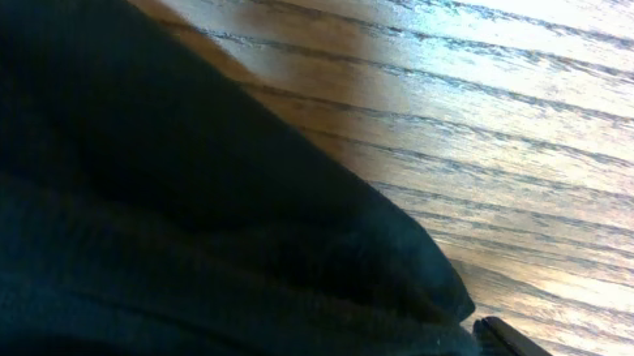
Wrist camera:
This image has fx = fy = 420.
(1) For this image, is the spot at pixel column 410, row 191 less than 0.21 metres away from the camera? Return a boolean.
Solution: True
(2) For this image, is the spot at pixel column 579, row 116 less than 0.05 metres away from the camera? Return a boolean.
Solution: False
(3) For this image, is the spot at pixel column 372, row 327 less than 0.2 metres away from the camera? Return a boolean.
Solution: True
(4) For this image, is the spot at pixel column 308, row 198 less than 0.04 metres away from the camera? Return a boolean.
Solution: False
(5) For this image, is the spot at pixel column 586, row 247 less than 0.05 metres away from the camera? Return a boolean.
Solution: False
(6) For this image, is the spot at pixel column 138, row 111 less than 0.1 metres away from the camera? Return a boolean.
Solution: True
